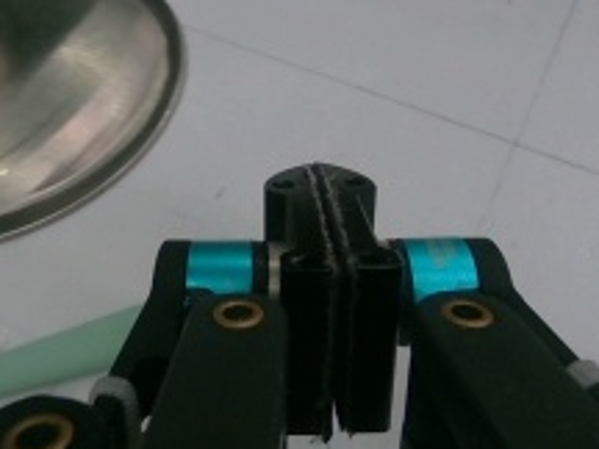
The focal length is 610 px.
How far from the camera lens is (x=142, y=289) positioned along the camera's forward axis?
168mm

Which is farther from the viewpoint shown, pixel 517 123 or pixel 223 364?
pixel 517 123

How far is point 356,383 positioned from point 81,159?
138 mm

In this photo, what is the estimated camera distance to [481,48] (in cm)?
22.0

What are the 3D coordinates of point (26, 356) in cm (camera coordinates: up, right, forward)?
(-3.5, -7.3, 15.7)

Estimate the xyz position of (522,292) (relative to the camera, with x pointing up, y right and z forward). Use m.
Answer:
(-0.018, 0.060, 0.169)

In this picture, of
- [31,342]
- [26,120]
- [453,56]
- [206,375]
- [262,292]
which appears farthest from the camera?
[453,56]

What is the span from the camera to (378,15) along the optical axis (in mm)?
230

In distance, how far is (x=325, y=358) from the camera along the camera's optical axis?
0.257 ft

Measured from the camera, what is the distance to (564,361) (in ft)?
0.226

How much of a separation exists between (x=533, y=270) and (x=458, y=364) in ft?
0.392

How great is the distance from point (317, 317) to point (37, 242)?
0.126 meters

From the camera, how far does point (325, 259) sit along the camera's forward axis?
3.14 inches

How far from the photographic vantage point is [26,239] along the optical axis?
0.578 ft

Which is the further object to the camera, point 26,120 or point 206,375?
point 26,120

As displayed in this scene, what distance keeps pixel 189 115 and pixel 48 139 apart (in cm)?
4.7

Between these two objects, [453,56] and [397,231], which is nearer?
[397,231]

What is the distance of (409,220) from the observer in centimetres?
18.1

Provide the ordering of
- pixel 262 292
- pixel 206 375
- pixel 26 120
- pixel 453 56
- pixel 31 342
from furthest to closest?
pixel 453 56, pixel 26 120, pixel 31 342, pixel 262 292, pixel 206 375

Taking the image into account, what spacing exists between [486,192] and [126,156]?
112mm

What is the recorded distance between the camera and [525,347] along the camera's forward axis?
0.066 meters

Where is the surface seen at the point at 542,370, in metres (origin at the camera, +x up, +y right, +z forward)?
(-0.015, 0.024, 0.063)

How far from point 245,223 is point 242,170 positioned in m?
0.020
